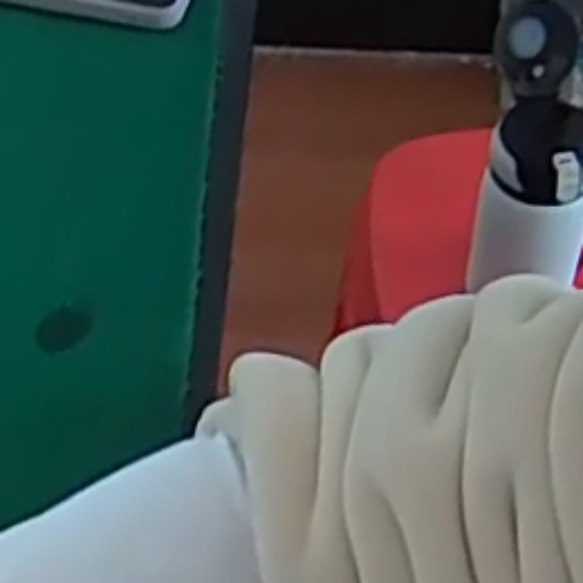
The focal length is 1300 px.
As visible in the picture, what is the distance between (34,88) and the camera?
0.644 metres

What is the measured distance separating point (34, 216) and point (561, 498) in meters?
0.422

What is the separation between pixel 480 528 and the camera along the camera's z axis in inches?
13.47

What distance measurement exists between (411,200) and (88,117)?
1.293 feet

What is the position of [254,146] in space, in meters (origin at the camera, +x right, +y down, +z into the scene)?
(-0.046, -0.182, 1.673)

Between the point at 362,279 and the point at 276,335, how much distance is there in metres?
0.432

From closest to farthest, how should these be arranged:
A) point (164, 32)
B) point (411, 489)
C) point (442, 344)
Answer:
point (411, 489)
point (442, 344)
point (164, 32)

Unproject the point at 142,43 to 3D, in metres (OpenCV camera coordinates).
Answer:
(-0.070, -0.117, 0.633)

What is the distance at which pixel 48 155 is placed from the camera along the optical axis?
0.664m

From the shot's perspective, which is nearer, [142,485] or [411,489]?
[411,489]

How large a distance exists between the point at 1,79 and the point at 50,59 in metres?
0.026

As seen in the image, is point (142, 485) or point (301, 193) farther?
point (301, 193)

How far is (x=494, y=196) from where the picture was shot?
835 mm

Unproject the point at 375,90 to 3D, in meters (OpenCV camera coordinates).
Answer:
(0.112, -0.263, 1.745)

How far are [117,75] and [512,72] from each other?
290 millimetres

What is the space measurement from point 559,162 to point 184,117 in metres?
0.259

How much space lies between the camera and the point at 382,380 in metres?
0.390

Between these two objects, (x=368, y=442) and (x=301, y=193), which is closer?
(x=368, y=442)

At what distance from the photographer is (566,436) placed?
32.5cm

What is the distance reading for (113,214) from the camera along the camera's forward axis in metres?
0.686

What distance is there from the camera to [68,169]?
26.30 inches

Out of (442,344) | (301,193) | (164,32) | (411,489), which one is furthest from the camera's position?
(301,193)

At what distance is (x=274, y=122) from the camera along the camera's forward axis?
1.698 meters
